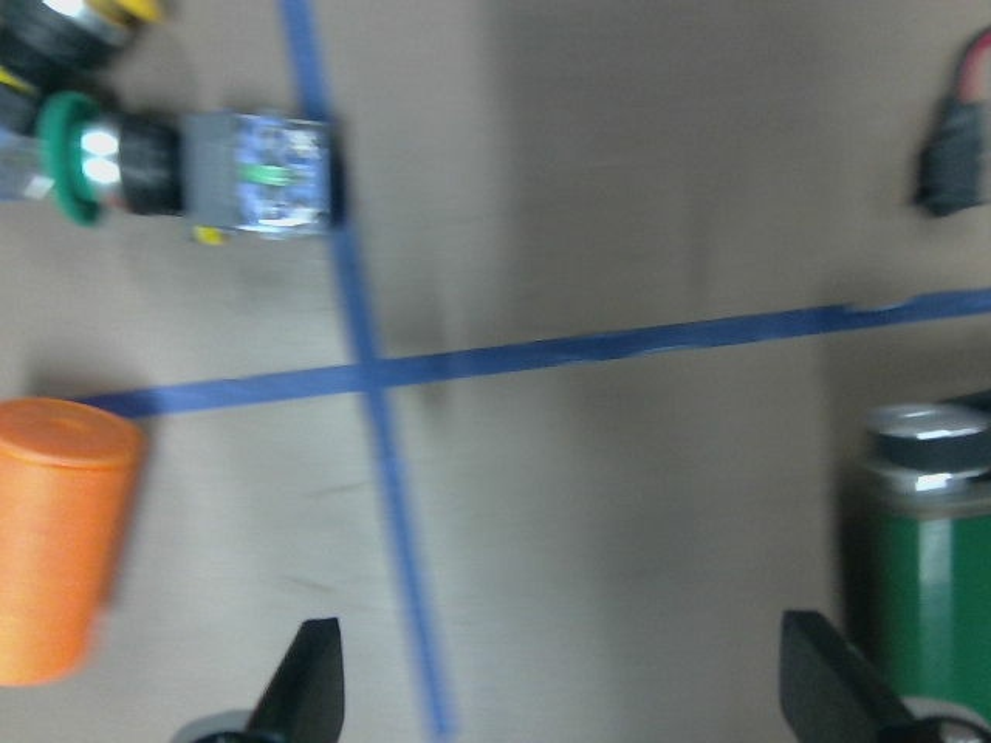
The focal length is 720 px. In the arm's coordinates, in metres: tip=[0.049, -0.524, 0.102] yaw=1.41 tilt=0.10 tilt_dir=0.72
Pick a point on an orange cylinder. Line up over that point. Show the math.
Orange cylinder: at (70, 455)
Spot straight below the gripper: (511, 476)
Error right in the image ≈ -0.139 m
Error up in the image ≈ 0.025 m
Image right, in the arm's axes = (cos(yaw), sin(yaw)) = (cos(1.41), sin(1.41)) = (0.160, 0.987)
Image up, in the arm's axes = (-sin(yaw), cos(yaw)) = (-0.987, 0.160)
Move = error right × image right + error up × image up = -0.139 × (0.160, 0.987) + 0.025 × (-0.987, 0.160) = (-0.047, -0.133) m
Goal = tip + move = (0.049, -0.524) + (-0.047, -0.133) = (0.002, -0.657) m
Length of the move = √((-0.047)² + (-0.133)²) = 0.141 m
Lined up before moving (within 0.02 m)? 0.141 ≥ 0.02, so no
